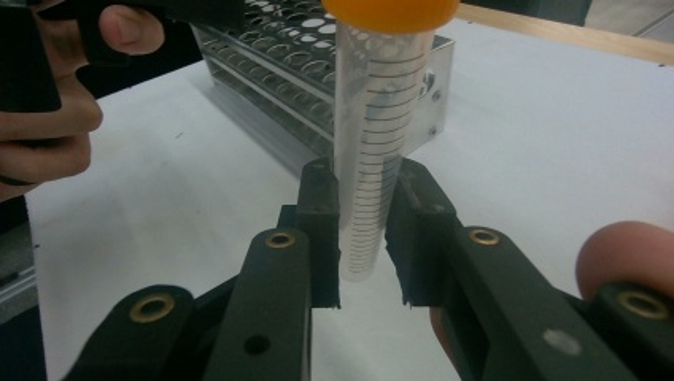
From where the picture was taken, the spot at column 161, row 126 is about 33.8cm away.
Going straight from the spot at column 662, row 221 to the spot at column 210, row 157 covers 31.0cm.
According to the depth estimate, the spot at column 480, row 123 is 28.1cm from the camera.
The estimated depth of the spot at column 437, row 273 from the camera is 8.0cm.
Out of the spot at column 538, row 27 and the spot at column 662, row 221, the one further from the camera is the spot at column 538, row 27.
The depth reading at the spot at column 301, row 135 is 26.4cm.
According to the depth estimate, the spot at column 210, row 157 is 29.1cm from the camera.
